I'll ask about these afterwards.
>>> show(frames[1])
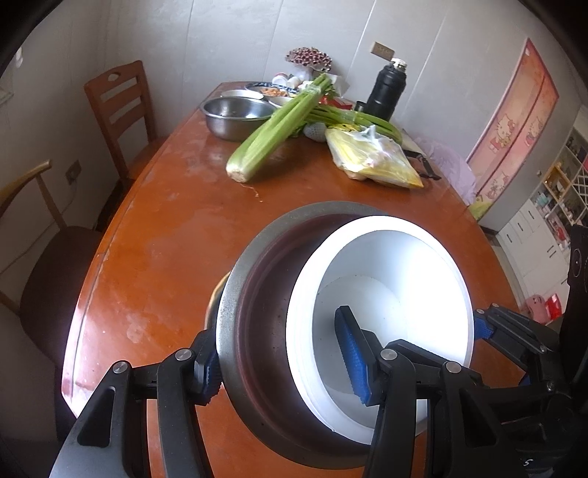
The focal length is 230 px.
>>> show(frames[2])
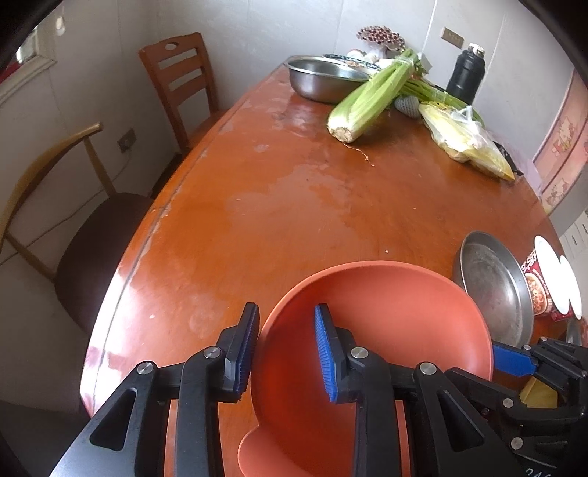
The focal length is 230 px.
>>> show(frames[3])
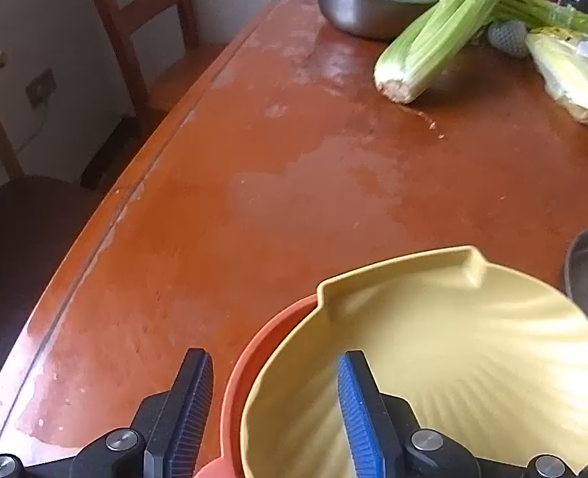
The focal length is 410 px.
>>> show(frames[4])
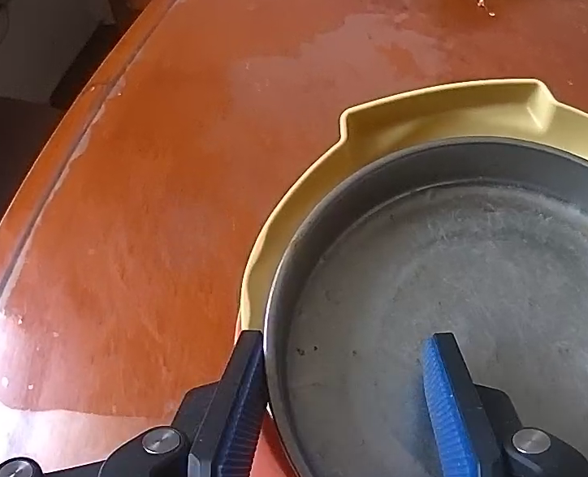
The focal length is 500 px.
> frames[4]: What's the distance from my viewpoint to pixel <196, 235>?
19 cm.
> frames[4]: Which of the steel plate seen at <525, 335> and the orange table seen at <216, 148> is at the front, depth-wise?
The steel plate.
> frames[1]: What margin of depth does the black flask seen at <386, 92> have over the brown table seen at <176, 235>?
30 cm.
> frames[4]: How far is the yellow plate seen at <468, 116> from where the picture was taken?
16 cm.
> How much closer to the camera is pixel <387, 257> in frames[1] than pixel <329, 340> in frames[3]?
4 cm.
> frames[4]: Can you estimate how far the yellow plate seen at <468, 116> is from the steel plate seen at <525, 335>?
8 cm.
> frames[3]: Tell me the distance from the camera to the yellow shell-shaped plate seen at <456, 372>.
16 cm.
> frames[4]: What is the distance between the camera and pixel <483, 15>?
28 cm.
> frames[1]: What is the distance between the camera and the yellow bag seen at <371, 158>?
38 cm.
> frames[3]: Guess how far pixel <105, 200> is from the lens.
25 cm.
